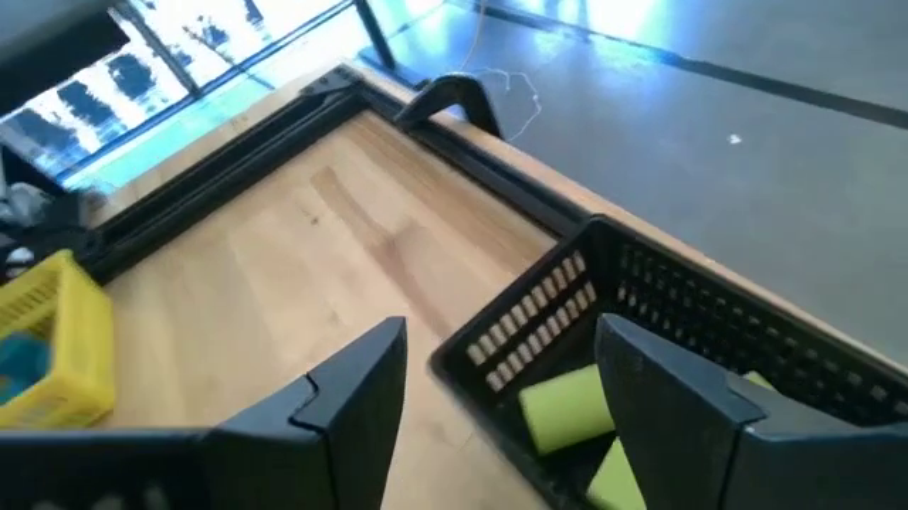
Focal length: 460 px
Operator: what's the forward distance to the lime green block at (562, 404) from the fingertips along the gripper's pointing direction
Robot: 6.9 centimeters
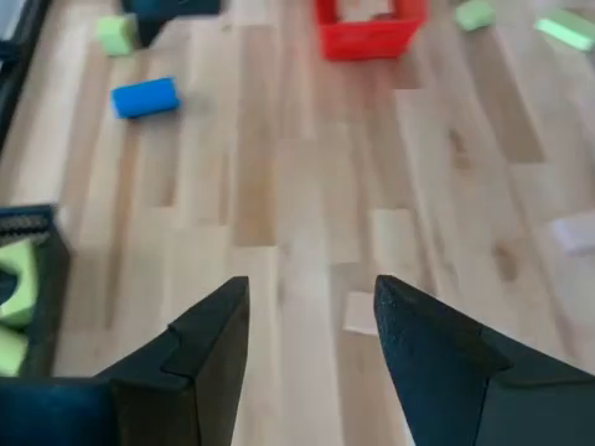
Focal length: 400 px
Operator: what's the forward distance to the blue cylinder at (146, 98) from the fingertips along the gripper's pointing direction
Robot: 33.4 centimeters
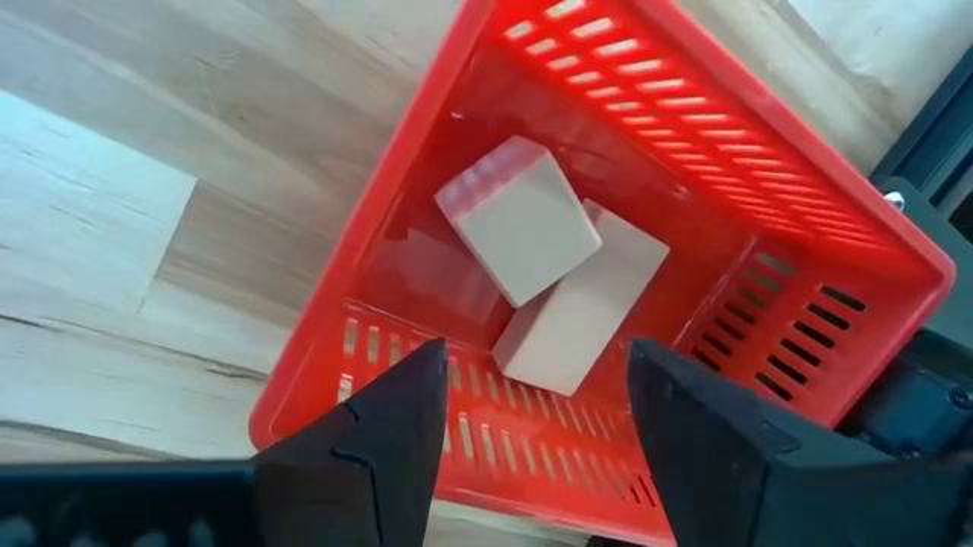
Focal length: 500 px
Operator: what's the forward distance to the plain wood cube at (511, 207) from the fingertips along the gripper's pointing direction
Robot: 2.1 centimeters
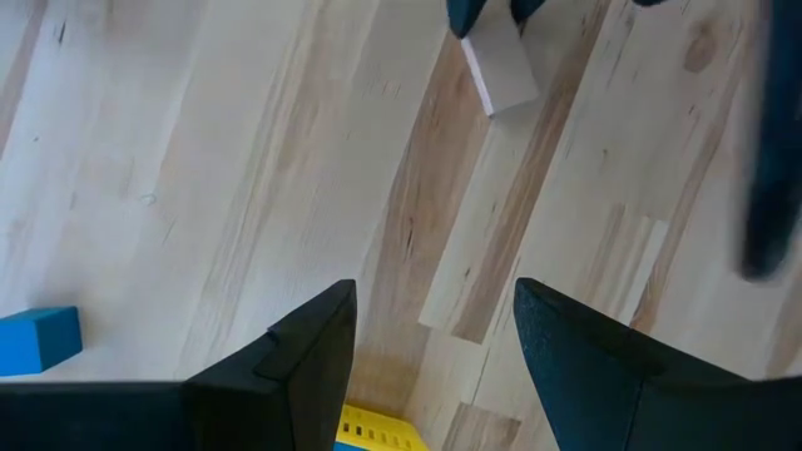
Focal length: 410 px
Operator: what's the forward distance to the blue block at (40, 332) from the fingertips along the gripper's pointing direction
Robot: 9.2 centimeters
